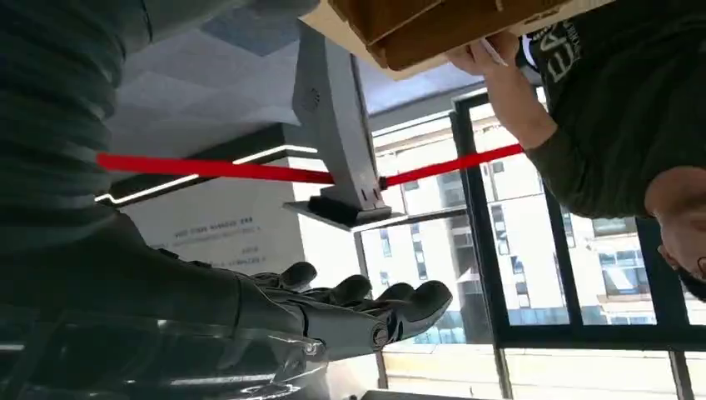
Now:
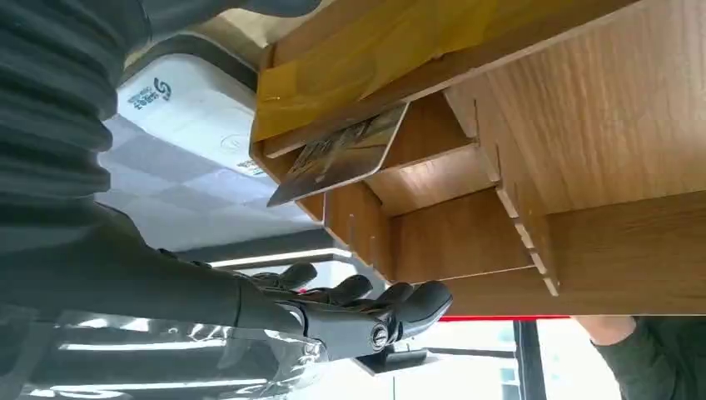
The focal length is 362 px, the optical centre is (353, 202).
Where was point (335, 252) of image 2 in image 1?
[288, 147]
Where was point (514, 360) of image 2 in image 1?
[466, 215]
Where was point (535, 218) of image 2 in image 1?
out of view
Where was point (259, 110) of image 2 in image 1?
out of view
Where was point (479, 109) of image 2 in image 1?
out of view
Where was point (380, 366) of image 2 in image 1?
[352, 223]
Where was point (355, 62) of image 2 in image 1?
out of view
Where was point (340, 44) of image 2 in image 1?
out of view
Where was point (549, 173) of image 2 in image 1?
out of view
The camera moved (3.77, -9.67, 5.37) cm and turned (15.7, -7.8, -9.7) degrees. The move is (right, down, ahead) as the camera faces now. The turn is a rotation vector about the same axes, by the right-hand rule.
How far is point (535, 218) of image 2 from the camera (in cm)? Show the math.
Match in image 1: out of view, so can't triangulate
Depth by eye ~ 19.0 cm
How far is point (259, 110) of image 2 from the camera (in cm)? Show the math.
Match in image 1: out of view, so can't triangulate
Depth by eye ~ 17.8 cm
